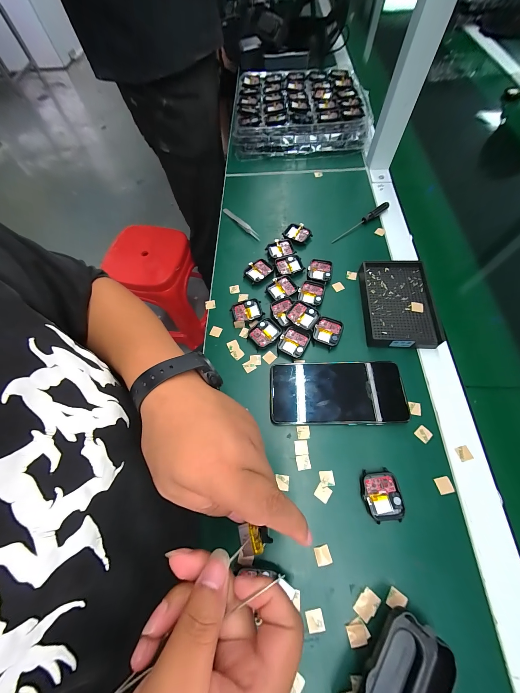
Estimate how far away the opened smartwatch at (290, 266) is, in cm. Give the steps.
Opposite edges: (276, 270), (301, 262)
Actual size ~ 4.5 cm
Apparent size = sqrt((301 - 276)**2 + (270 - 262)**2) = 26 px
Focal length ~ 240 px
Distance from the camera = focal length * actual size / apparent size = 240 * 4.5 / 26 = 41.5 cm
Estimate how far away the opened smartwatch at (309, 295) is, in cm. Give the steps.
Opposite edges: (299, 289), (323, 297)
Actual size ~ 4.0 cm
Apparent size = sqrt((323 - 299)**2 + (297 - 289)**2) = 25 px
Distance from the camera = focal length * actual size / apparent size = 240 * 4.0 / 25 = 38.4 cm
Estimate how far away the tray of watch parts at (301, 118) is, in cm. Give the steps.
Opposite edges: (233, 120), (371, 112)
Actual size ~ 32.7 cm
Apparent size = sqrt((371 - 233)**2 + (120 - 112)**2) = 138 px
Distance from the camera = focal length * actual size / apparent size = 240 * 32.7 / 138 = 56.9 cm
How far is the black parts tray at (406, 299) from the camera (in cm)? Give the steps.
Opposite edges: (401, 260), (401, 347)
Actual size ~ 12.7 cm
Apparent size = 347 - 260 = 87 px
Distance from the camera = focal length * actual size / apparent size = 240 * 12.7 / 87 = 35.0 cm
